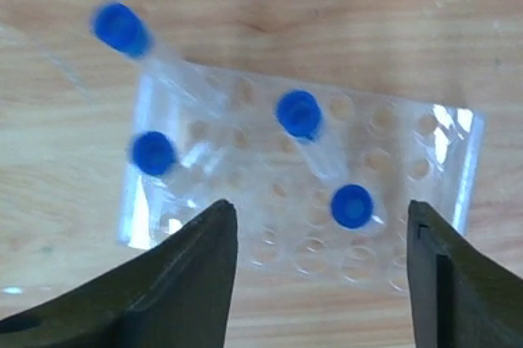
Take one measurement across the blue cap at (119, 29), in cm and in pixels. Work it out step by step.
True size ≈ 1.8 cm
Opposite edges: (99, 9), (143, 53)
Apparent size = √((143 − 99)² + (53 − 9)²) = 62 px
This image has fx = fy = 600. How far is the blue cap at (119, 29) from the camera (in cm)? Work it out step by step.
Distance = focal length × true size ÷ apparent size = 600 × 1.8 ÷ 62 = 17.4 cm
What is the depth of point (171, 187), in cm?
26.5
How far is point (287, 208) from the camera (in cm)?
26.3
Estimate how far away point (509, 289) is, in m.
0.090
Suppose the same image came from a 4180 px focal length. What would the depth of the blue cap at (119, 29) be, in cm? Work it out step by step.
Distance = focal length × true size ÷ apparent size = 4180 × 1.8 ÷ 62 = 121.4 cm
